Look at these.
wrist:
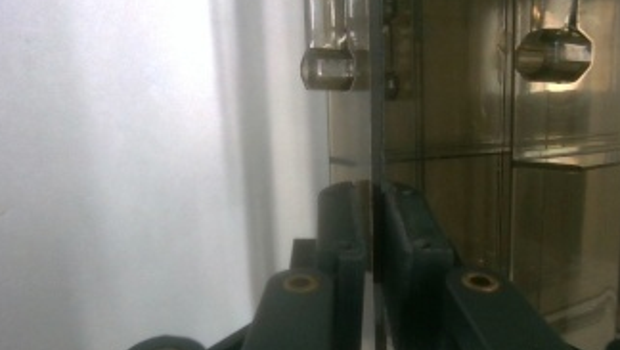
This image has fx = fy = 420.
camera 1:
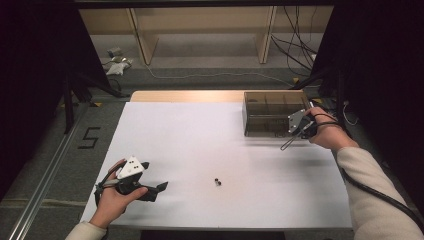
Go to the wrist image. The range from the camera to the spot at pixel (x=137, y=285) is 5.5 inches.
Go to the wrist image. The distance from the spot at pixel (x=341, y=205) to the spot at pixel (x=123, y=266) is 3.4 inches.
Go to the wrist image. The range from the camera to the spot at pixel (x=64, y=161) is 5.1 inches.
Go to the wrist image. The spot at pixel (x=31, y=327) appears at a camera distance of 5.1 inches.
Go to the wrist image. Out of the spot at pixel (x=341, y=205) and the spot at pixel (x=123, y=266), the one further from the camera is the spot at pixel (x=123, y=266).
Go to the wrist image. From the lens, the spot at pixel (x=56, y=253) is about 5.2 inches away.
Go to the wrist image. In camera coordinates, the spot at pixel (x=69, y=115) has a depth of 5.1 inches.
